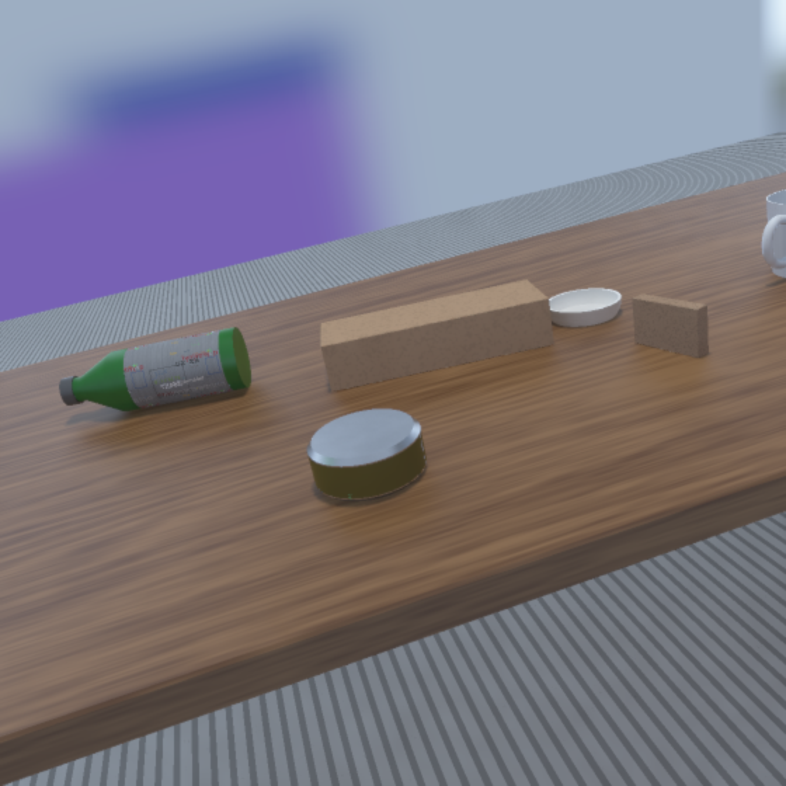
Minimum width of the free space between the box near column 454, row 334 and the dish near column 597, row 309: 1.4 cm
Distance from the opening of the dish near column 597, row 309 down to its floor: 1.5 cm
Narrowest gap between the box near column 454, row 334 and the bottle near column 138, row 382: 8.7 cm
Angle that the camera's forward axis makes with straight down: 68 deg
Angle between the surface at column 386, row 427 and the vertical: 90 deg
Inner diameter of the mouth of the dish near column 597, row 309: 7.3 cm
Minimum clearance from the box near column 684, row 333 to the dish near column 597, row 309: 6.3 cm
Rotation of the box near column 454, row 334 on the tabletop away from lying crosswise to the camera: 5 deg
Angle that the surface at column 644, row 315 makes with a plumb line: 0 deg
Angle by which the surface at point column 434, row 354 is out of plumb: 0 deg
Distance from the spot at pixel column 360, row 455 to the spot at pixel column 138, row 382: 33.7 cm
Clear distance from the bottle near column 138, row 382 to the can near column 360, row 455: 20.5 cm
